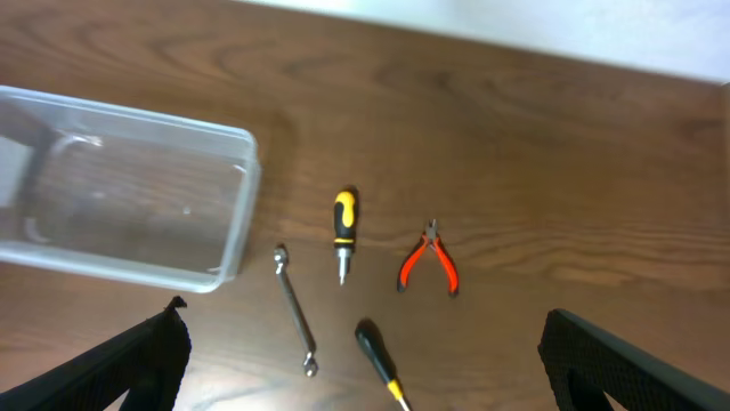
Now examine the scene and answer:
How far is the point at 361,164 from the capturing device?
52.8cm

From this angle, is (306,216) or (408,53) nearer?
(306,216)

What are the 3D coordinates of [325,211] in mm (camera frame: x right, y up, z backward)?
(-50, -11, -511)

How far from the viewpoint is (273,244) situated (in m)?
0.497

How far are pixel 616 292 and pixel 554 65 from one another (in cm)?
35.1

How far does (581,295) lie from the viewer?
504 mm

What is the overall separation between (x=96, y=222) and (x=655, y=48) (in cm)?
82.8

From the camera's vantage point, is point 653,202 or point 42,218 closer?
point 42,218

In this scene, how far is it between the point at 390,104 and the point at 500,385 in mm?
412

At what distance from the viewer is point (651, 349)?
1.620 ft

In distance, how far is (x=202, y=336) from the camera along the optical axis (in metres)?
0.468

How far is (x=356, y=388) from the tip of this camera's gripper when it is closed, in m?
0.420

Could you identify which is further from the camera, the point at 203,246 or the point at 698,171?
the point at 698,171

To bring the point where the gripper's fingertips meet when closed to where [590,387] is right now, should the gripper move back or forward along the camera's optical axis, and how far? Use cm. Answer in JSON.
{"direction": "back", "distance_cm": 1.7}

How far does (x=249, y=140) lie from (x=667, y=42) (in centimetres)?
60.2

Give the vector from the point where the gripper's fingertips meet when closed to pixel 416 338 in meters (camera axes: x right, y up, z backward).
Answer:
(0.072, -0.140, -0.386)

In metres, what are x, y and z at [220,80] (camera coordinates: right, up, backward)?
(-0.208, 0.182, -0.543)

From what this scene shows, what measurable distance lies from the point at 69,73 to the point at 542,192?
70.8cm

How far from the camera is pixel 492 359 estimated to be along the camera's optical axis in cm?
48.0

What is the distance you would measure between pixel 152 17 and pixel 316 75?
26.7 cm

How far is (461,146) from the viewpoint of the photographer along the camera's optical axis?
1.778ft

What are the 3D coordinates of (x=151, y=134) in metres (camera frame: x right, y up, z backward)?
(-0.280, 0.093, -0.489)

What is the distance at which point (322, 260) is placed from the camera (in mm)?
496

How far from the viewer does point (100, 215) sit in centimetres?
49.2

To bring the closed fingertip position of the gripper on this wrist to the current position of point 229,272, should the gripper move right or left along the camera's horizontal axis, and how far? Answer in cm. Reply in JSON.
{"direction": "left", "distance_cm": 16.8}
